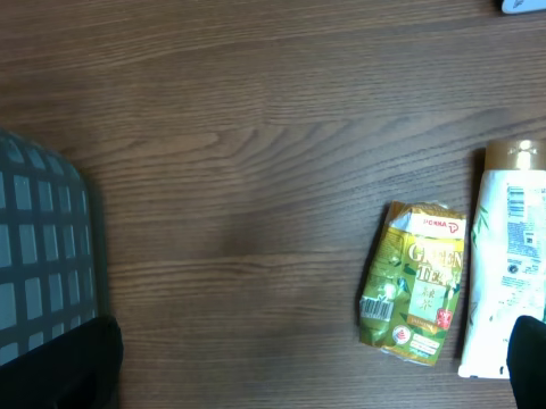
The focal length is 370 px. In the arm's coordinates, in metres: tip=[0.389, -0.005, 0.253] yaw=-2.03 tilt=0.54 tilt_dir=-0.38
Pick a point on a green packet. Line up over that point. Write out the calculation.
Green packet: pixel (410, 299)
Spot straight below the gripper: (319, 262)
Error right in the picture ~ 0.078 m
Error up in the picture ~ -0.027 m
Picture right, in the arm's axes = (cos(yaw), sin(yaw)) = (cos(-2.03), sin(-2.03)) = (-0.443, -0.896)
Picture up, in the arm's axes = (-sin(yaw), cos(yaw)) = (0.896, -0.443)
Move = error right * picture right + error up * picture up = 0.078 * (-0.443, -0.896) + (-0.027) * (0.896, -0.443) = (-0.059, -0.058) m
Goal = tip + move = (0.389, -0.005) + (-0.059, -0.058) = (0.330, -0.063) m
Length of the move = sqrt((-0.059)**2 + (-0.058)**2) = 0.083 m
Lined up before the move (within 0.02 m)? 0.083 >= 0.02, so no
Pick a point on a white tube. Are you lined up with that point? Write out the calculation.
White tube: pixel (510, 233)
Spot straight below the gripper: (319, 262)
Error right in the picture ~ 0.159 m
Error up in the picture ~ 0.030 m
Picture right, in the arm's axes = (cos(yaw), sin(yaw)) = (cos(-2.03), sin(-2.03)) = (-0.443, -0.896)
Picture up, in the arm's axes = (-sin(yaw), cos(yaw)) = (0.896, -0.443)
Move = error right * picture right + error up * picture up = 0.159 * (-0.443, -0.896) + 0.030 * (0.896, -0.443) = (-0.044, -0.156) m
Goal = tip + move = (0.389, -0.005) + (-0.044, -0.156) = (0.345, -0.161) m
Length of the move = sqrt((-0.044)**2 + (-0.156)**2) = 0.162 m
Lined up (within 0.02 m)? 0.162 >= 0.02, so no
